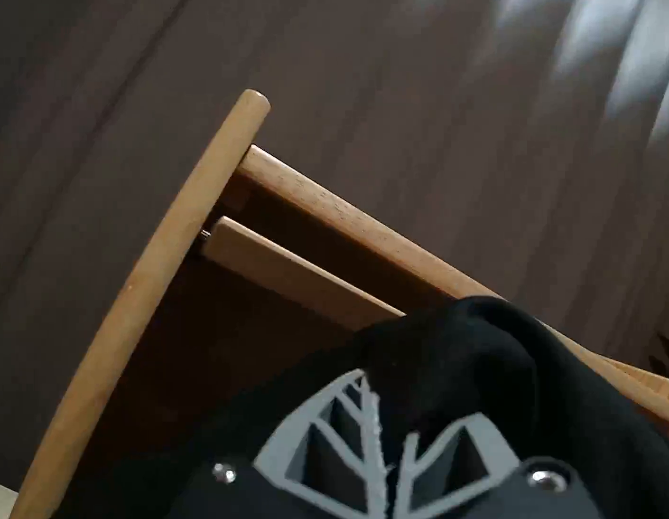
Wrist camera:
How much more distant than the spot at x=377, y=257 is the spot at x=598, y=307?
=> 1.053 m farther.
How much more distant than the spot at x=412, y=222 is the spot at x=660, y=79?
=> 0.202 m farther.
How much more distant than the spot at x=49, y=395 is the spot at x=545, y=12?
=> 0.330 m farther.
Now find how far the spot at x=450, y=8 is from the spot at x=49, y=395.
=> Around 1.341 m.
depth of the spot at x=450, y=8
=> Roughly 1.187 m.
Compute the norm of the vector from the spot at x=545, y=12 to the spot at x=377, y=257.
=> Best guess: 1.420 m.
